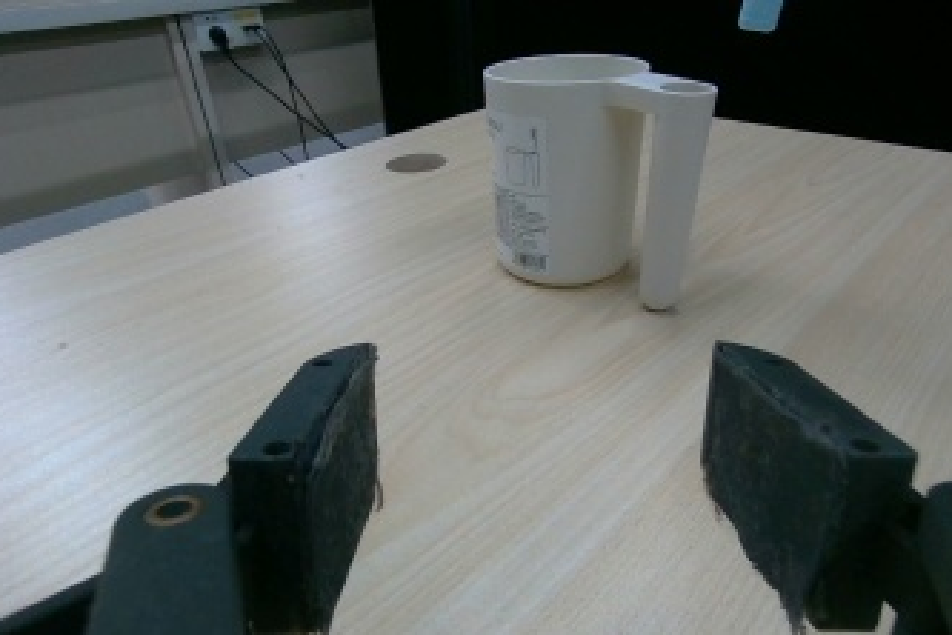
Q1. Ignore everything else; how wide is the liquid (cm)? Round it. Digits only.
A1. not in this picture

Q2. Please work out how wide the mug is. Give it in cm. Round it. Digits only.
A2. 9

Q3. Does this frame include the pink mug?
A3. no

